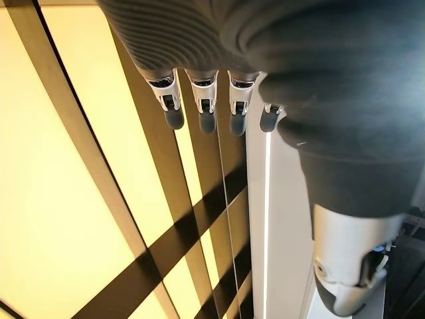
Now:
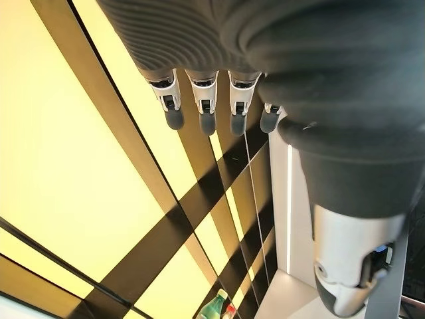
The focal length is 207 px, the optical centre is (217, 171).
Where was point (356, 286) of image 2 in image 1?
on the gripper
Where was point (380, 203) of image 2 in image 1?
on the gripper
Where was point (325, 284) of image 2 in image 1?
on the gripper
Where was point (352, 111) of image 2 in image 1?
on the gripper
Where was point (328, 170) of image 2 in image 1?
on the gripper
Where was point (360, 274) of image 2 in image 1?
on the gripper
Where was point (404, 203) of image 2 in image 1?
on the gripper
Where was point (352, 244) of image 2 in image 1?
on the gripper
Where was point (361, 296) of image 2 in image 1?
on the gripper
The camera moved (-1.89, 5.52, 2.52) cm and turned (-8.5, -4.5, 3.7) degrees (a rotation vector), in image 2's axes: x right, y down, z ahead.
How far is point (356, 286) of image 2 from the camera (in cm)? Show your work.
Match in image 1: it moves with the camera, so can't triangulate
Depth ≈ 9.5 cm
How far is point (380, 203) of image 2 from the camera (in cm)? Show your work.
Match in image 1: it moves with the camera, so can't triangulate
Depth ≈ 6.5 cm
